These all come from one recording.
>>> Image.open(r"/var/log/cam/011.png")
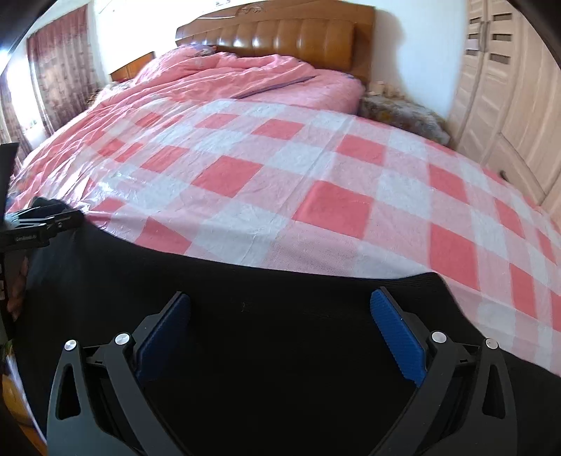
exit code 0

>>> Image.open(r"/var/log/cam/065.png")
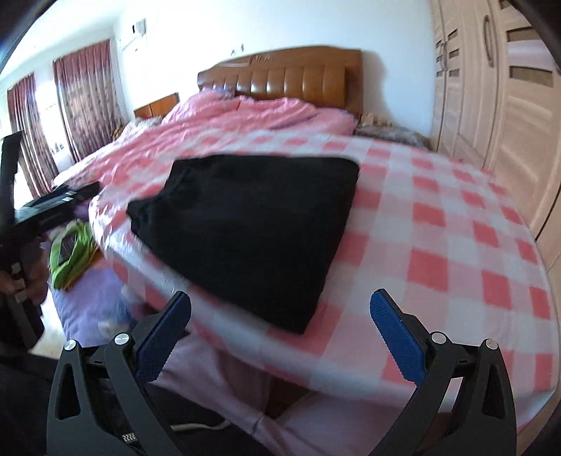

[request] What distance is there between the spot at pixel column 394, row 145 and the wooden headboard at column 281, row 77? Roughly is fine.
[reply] 152 centimetres.
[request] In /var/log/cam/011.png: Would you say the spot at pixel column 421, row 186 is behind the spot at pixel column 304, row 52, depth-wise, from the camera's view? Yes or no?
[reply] No.
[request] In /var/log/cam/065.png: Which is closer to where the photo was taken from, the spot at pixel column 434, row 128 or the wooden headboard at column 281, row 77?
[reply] The spot at pixel column 434, row 128.
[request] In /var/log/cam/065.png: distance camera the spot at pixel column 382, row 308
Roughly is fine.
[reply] 9 centimetres.
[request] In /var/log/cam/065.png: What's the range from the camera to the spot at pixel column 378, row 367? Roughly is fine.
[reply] 15 centimetres.
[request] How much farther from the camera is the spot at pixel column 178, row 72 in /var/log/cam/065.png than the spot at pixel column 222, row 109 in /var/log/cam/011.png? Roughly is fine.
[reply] 167 centimetres.
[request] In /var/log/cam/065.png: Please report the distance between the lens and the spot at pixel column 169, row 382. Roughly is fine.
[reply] 21 centimetres.
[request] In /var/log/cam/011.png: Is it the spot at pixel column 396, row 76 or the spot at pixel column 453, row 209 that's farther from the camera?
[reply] The spot at pixel column 396, row 76.
